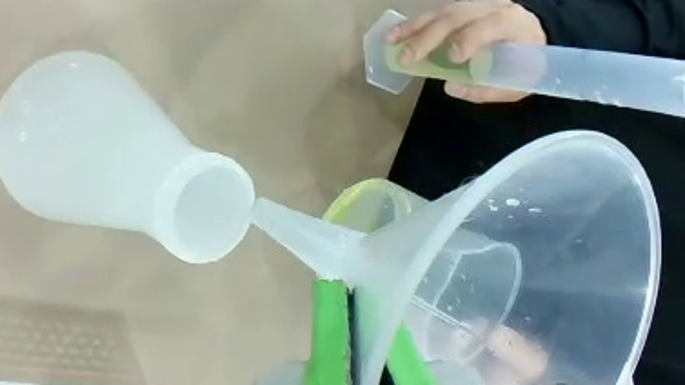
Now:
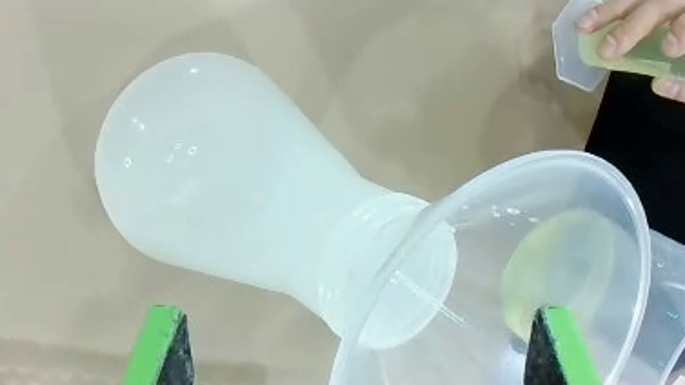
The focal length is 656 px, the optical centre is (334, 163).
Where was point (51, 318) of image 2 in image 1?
out of view
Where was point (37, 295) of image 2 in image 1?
out of view
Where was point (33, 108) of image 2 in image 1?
out of view
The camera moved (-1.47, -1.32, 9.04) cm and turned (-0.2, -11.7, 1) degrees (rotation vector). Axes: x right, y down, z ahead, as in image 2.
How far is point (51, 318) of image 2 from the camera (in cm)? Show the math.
In image 1: out of view, so can't triangulate
Depth ≈ 29.9 cm
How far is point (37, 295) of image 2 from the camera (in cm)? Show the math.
In image 1: out of view, so can't triangulate
Depth ≈ 29.2 cm
